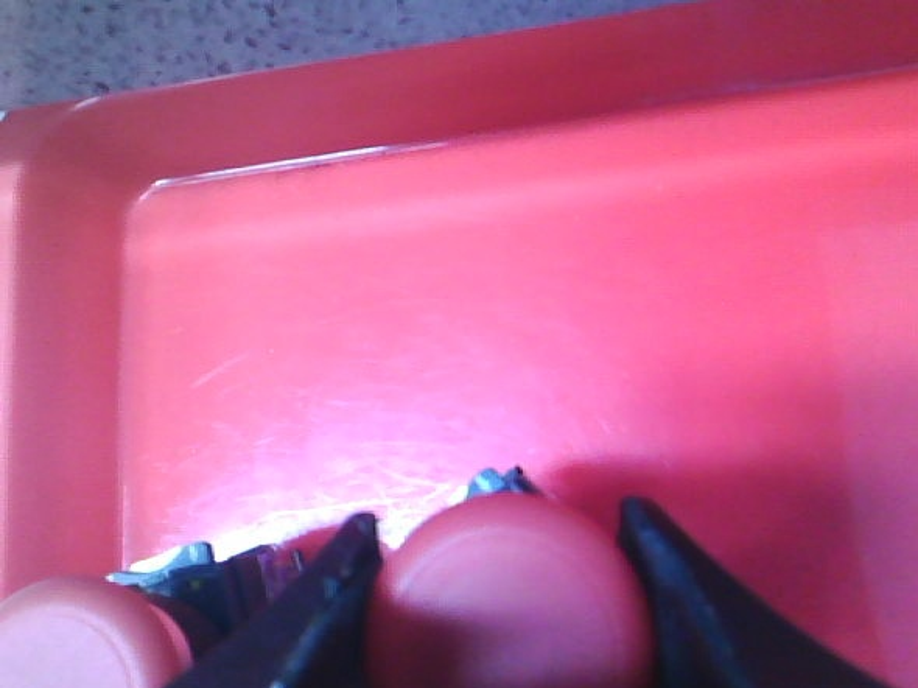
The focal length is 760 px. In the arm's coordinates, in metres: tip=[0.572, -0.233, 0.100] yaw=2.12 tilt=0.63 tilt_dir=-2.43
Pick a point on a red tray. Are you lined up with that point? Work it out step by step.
Red tray: pixel (607, 256)
Where the gripper would land if it went straight down: (512, 566)
Error right in the picture ≈ 0.019 m
Error up in the picture ≈ 0.076 m
Picture right, in the arm's axes = (cos(yaw), sin(yaw)) = (cos(2.12), sin(2.12)) = (-0.522, 0.853)
Picture up, in the arm's axes = (-sin(yaw), cos(yaw)) = (-0.853, -0.522)
Move = error right × picture right + error up × picture up = 0.019 × (-0.522, 0.853) + 0.076 × (-0.853, -0.522) = (-0.075, -0.023) m
Goal = tip + move = (0.572, -0.233) + (-0.075, -0.023) = (0.497, -0.256) m
Length of the move = √((-0.075)² + (-0.023)²) = 0.078 m
Lined up (within 0.02 m)? 0.078 ≥ 0.02, so no
